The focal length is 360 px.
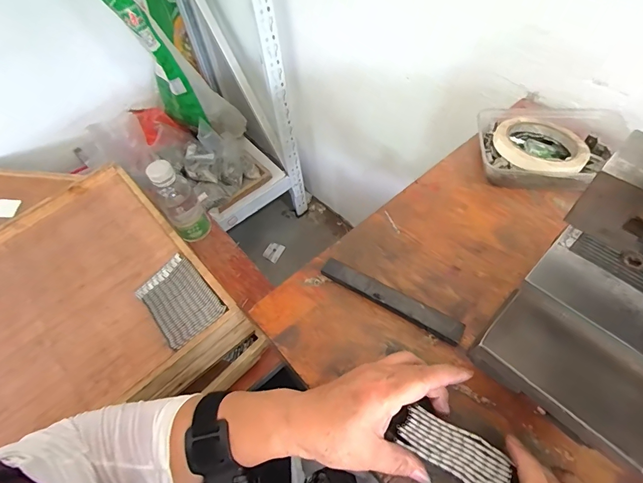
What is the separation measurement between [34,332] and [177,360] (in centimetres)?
22.9

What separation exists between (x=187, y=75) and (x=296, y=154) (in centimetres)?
37.4

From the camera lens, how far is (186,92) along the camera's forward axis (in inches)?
40.44

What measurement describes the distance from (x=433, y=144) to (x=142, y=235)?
0.57 metres

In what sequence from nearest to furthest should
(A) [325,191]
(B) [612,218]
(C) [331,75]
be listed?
(B) [612,218] < (C) [331,75] < (A) [325,191]

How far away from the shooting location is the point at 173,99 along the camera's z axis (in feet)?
3.60

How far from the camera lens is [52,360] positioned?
0.47 m

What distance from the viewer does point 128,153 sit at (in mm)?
1104

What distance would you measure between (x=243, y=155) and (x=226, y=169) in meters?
0.08

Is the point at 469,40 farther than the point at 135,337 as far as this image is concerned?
Yes

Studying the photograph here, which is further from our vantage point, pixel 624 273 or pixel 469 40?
pixel 469 40

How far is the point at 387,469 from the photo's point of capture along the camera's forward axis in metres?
0.27

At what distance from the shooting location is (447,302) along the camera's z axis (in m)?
0.37

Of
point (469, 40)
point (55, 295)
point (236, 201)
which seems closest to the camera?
point (55, 295)

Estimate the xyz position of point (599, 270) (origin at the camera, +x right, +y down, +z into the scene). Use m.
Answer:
(0.206, 0.021, 0.268)

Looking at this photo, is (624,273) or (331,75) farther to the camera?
(331,75)

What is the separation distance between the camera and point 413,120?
0.76 metres

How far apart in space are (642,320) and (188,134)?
3.948ft

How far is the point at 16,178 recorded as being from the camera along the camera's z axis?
3.299 ft

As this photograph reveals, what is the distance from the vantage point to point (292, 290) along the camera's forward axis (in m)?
0.39

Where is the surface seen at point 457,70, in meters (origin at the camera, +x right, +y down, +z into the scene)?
(0.241, -0.304, 0.643)

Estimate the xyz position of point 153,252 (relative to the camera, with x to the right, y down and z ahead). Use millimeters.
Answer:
(-253, 16, 546)

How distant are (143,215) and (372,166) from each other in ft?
2.06
